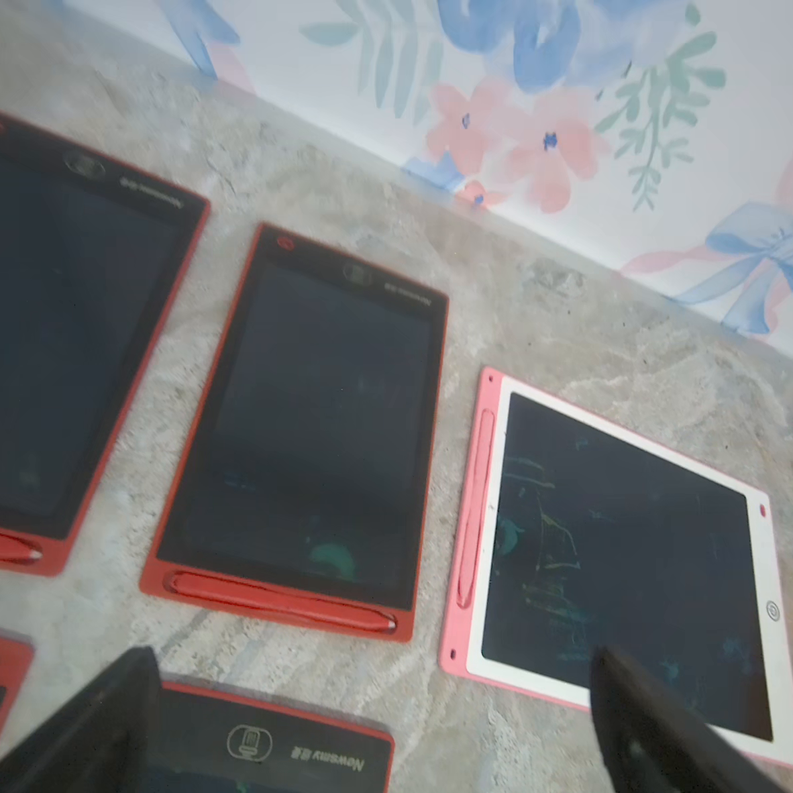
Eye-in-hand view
In this picture, how far from the camera is the writing tablet at (292, 521) (cm)? From the viewpoint of this photo, the writing tablet at (292, 521) is 24.6 cm away.
Does reaching the writing tablet at (292, 521) mean moving the hand left or right? In the photo, the writing tablet at (292, 521) is found to the left of the gripper.
